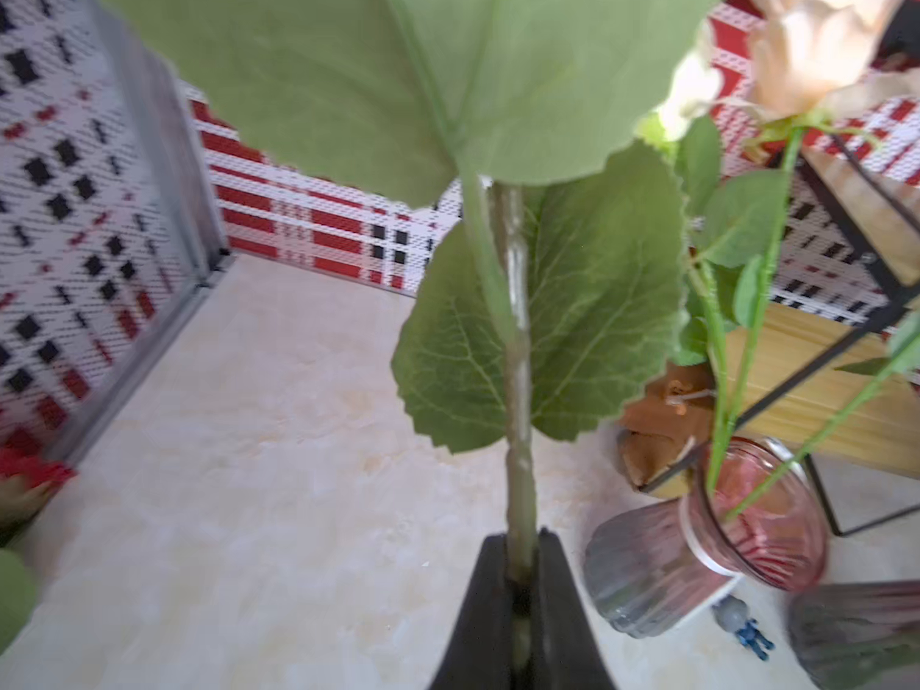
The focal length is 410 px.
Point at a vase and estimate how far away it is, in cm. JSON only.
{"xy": [667, 559], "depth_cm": 33.3}
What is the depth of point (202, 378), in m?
0.44
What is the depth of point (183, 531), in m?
0.36
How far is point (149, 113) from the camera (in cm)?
41.3
